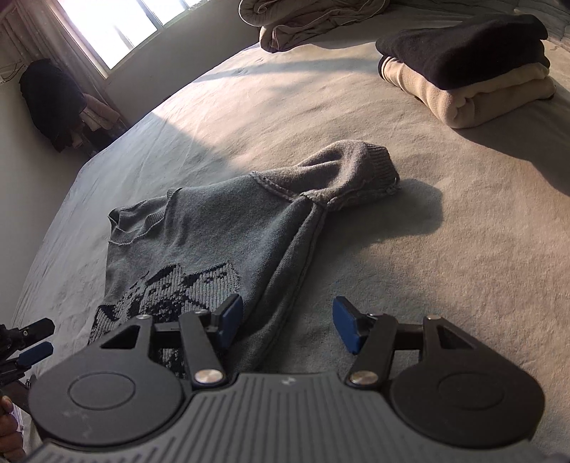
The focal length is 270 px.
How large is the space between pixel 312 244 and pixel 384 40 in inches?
10.04

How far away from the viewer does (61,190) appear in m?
1.658

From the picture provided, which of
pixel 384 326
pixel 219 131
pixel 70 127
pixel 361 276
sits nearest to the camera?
pixel 384 326

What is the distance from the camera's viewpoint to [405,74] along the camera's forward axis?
23.3 centimetres

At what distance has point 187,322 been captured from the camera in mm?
80

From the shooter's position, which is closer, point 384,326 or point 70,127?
point 384,326

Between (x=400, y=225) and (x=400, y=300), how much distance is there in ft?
0.188

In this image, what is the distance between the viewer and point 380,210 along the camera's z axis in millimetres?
195

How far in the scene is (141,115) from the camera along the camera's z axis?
6.770ft

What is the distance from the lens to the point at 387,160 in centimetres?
19.7

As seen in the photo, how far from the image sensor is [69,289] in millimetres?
409

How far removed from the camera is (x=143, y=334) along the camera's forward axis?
6.7 cm

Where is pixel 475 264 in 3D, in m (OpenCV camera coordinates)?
(0.120, 0.018, 0.137)

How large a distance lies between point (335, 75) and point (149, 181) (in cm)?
40.4

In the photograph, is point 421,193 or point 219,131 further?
point 219,131

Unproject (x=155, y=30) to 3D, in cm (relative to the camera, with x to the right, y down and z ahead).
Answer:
(-116.3, -183.6, 159.6)

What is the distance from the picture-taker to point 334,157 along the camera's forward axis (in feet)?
0.749

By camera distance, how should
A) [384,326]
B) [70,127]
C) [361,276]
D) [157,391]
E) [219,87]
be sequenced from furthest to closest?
[70,127], [219,87], [361,276], [384,326], [157,391]

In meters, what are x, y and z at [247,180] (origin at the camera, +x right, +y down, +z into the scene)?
(-0.040, -0.057, 0.263)

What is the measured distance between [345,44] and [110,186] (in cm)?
74.6

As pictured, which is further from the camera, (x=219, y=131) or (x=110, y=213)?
(x=219, y=131)

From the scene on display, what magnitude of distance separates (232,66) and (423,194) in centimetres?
99.2

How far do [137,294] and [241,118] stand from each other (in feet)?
1.130
